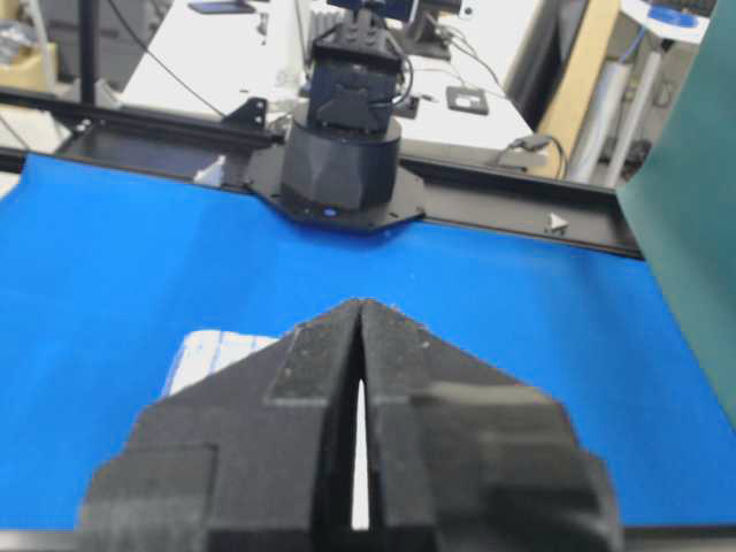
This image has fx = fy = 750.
What's the camera's distance to the surface at [536, 185]? 98.9 centimetres.
How far is the surface at [313, 289] away from the surface at [263, 293]? 4.8 centimetres.
Range to the surface at [704, 461]? 57.2 centimetres.
